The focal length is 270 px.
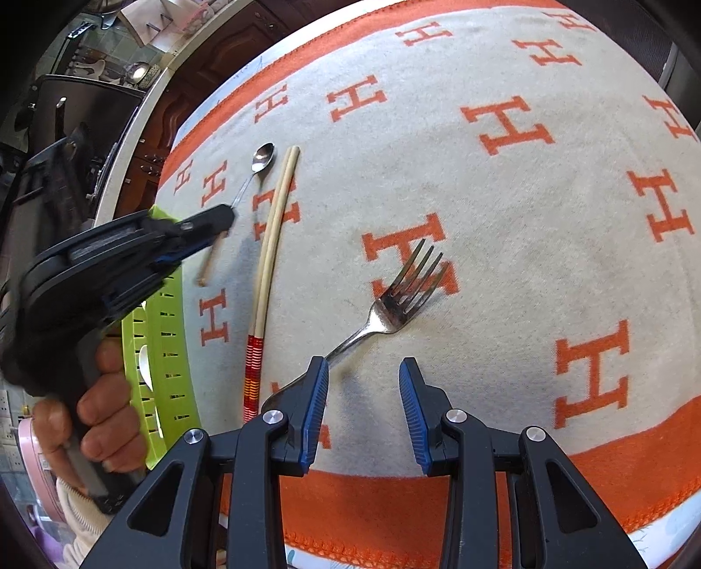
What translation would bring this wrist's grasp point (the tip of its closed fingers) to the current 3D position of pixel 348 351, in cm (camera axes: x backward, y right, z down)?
(-2.2, -0.9, -0.8)

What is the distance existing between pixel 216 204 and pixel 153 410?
0.27m

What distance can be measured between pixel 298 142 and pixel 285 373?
0.18m

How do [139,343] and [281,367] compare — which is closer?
[281,367]

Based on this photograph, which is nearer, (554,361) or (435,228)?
(554,361)

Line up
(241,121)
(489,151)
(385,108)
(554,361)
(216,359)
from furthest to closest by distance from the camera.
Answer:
(241,121), (216,359), (385,108), (489,151), (554,361)

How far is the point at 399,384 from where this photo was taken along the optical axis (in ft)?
0.41

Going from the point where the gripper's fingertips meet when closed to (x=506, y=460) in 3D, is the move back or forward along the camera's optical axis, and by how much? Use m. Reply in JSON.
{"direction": "back", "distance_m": 0.066}

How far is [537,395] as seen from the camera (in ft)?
0.35

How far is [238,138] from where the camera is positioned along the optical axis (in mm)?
236

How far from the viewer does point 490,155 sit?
12.6 cm

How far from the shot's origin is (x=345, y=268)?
0.520ft

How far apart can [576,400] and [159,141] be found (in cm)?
86.6

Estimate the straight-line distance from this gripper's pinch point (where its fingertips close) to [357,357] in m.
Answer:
0.02

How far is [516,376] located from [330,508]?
0.15 meters

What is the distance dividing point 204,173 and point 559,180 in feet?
1.15

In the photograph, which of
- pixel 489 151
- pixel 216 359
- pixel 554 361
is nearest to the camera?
pixel 554 361

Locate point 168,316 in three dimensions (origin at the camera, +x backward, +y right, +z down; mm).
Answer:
(-221, -198, 15)

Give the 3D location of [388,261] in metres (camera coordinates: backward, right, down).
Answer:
(-0.147, 0.014, -0.022)

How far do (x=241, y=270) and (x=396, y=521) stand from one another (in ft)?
0.71

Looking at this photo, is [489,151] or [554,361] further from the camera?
[489,151]

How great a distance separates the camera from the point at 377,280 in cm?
14.9

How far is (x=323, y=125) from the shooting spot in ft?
0.59

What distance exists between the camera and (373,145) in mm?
159

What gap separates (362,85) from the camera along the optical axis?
0.560 ft

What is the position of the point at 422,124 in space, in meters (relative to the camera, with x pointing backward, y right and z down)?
(-0.145, 0.039, -0.116)

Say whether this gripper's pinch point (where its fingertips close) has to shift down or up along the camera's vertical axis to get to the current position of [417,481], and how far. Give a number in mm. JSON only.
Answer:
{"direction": "down", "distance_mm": 66}
